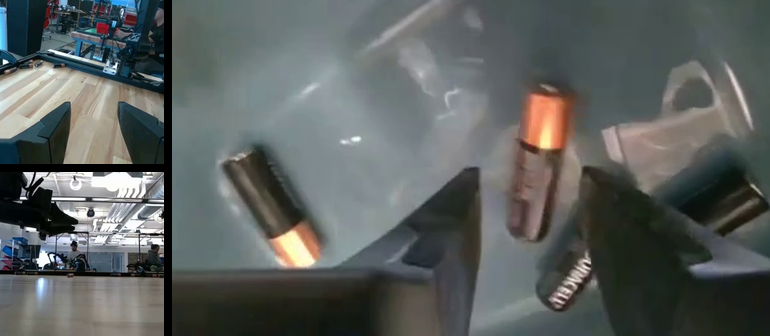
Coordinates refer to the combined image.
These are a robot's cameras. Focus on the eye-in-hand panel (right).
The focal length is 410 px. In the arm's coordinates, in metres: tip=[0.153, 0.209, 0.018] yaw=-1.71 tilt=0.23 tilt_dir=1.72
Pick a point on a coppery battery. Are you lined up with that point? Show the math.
Coppery battery: at (539, 156)
Where the gripper would land: (543, 156)
Gap right in the image ≈ -0.001 m
Gap up in the image ≈ 0.000 m
Image right, in the arm's axes = (cos(yaw), sin(yaw)) = (cos(-1.71), sin(-1.71)) = (-0.139, -0.990)
Image up, in the arm's axes = (-sin(yaw), cos(yaw)) = (0.990, -0.139)
Move = gap right × image right + gap up × image up = -0.001 × (-0.139, -0.990) + 0.000 × (0.990, -0.139) = (0.000, 0.001) m
Goal = tip + move = (0.153, 0.209) + (0.000, 0.001) = (0.153, 0.210) m
Distance to move = √(0.000² + 0.001²) = 0.001 m
Lined up (within 0.02 m)? 0.001 < 0.02, so yes
